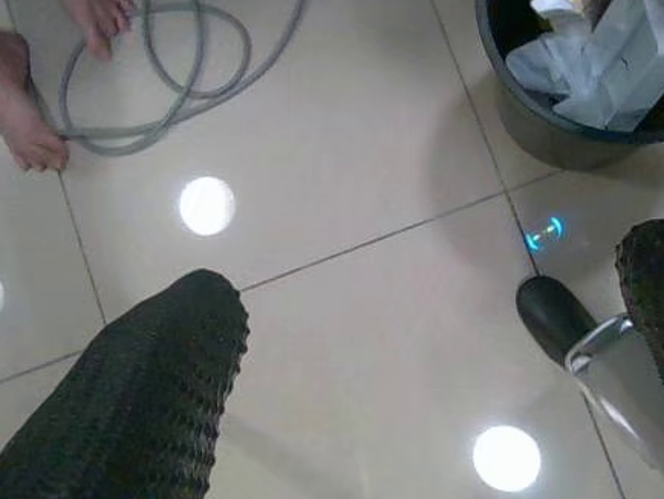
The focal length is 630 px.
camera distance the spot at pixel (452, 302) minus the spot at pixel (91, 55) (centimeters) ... -12
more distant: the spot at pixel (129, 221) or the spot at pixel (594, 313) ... spot at pixel (129, 221)
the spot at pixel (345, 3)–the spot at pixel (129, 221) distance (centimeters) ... 39
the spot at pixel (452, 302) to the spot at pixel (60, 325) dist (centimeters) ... 51
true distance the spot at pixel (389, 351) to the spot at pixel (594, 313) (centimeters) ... 24
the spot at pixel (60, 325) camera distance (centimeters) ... 84
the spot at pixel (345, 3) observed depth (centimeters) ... 77
